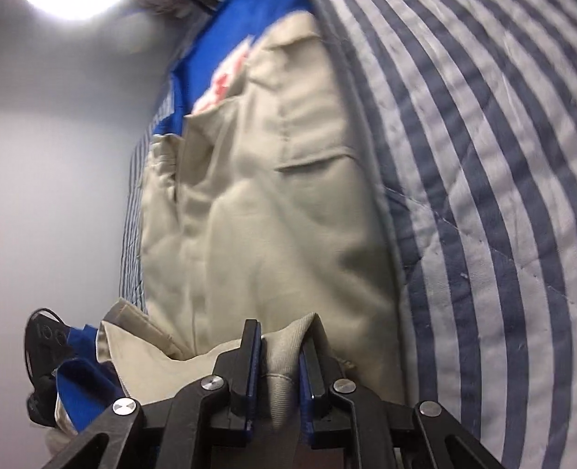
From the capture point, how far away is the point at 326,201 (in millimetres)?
141

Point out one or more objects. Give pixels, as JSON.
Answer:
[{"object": "quilt", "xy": [524, 165]}]

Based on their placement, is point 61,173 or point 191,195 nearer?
point 191,195

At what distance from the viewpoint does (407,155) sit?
13.1cm

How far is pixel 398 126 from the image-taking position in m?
0.14

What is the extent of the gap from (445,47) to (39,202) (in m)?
0.80

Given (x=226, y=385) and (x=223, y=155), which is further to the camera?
(x=223, y=155)

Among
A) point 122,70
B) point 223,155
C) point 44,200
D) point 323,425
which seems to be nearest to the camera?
point 323,425

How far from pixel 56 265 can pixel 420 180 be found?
734 mm

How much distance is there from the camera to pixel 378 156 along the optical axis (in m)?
0.14

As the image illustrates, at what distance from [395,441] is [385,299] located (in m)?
0.07

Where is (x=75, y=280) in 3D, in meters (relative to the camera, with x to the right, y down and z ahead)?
(-0.511, 0.103, 0.541)

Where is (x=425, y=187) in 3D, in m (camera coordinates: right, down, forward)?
(0.064, -0.023, 0.123)

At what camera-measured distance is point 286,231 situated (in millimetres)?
158

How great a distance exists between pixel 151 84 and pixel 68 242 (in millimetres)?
599

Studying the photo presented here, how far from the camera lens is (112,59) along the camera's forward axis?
0.70 m

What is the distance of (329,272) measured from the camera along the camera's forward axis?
0.14 meters

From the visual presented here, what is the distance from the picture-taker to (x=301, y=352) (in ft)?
0.32
